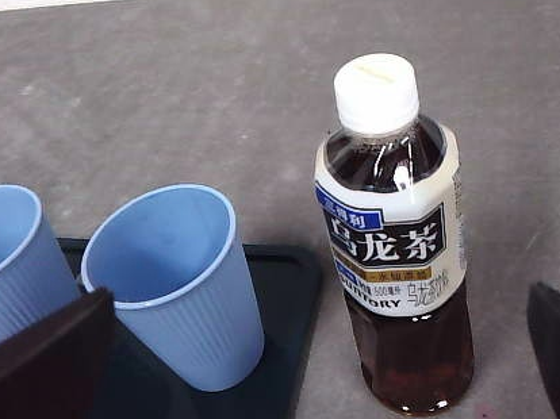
(1) Determine the length of the blue cup at pixel (x=167, y=254).
Solution: 11.8 cm.
(2) Please work out how wide the bottle at pixel (x=388, y=168) is.
Solution: 5.4 cm.
(3) Which is more close to camera, the white cap at pixel (x=374, y=87) or the blue cup at pixel (x=167, y=254)?
Solution: The white cap.
(4) What width must the gripper clear to close on the blue cup at pixel (x=167, y=254)?
Solution: 7.4 cm.
(5) Any idea how wide the white cap at pixel (x=374, y=87) is?
Solution: 2.9 cm.
